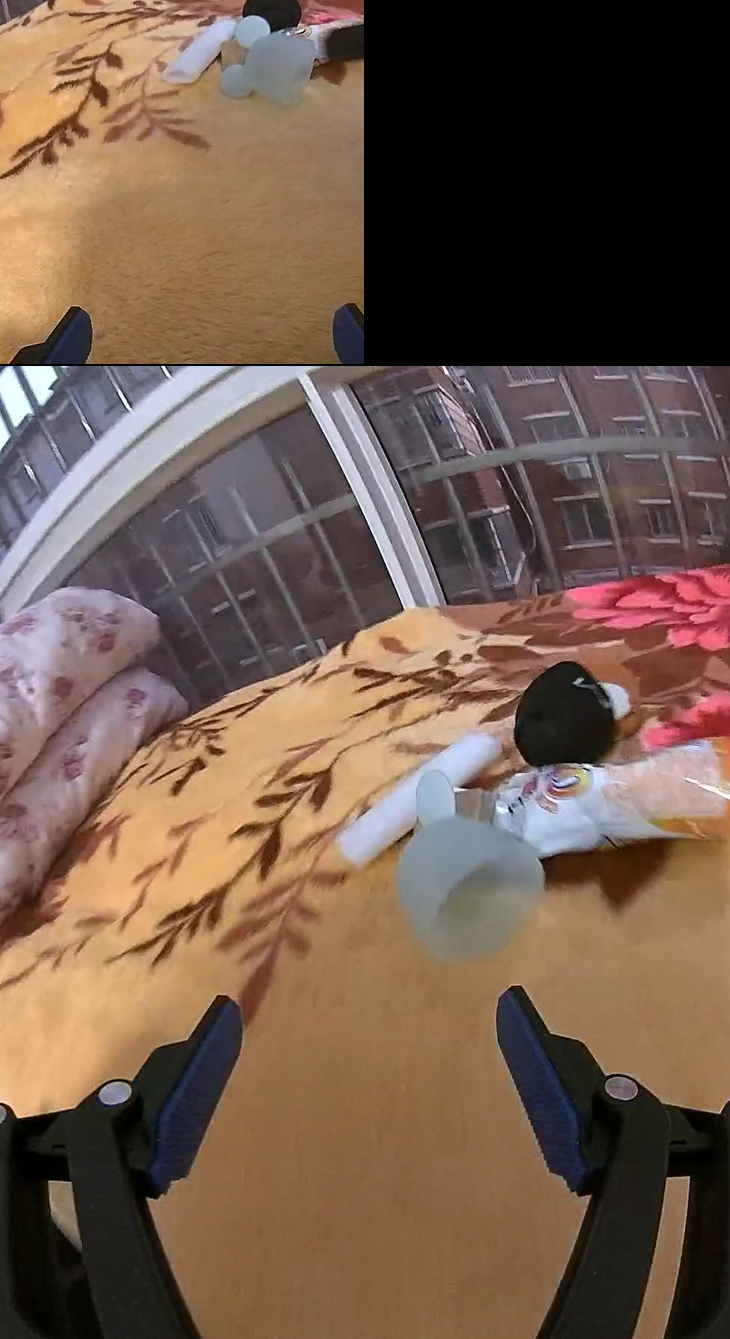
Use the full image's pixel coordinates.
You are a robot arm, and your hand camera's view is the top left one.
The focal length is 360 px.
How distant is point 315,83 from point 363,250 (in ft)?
0.73

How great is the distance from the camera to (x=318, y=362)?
12.1 cm

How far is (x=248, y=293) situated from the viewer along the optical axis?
13.9 cm

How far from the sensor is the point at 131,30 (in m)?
0.43

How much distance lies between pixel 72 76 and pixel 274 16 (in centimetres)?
22.1

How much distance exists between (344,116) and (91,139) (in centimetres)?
19.6

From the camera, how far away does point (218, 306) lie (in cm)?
13.7

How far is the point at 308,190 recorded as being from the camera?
7.11 inches

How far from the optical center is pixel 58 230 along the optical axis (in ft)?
0.58

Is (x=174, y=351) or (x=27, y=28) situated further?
(x=27, y=28)

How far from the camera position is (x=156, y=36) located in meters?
0.41

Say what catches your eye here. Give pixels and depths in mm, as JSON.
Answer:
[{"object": "cup", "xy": [278, 64], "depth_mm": 267}]

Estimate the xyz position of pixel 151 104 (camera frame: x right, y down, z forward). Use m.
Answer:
(-0.026, -0.067, 0.304)

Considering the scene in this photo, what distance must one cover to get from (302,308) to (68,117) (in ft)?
0.79

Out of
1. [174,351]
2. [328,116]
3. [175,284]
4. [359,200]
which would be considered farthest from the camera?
[328,116]

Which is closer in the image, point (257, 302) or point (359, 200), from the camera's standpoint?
point (257, 302)

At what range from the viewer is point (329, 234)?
0.509 ft

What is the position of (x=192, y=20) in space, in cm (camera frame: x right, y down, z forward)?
(1.0, -22.3, 45.7)
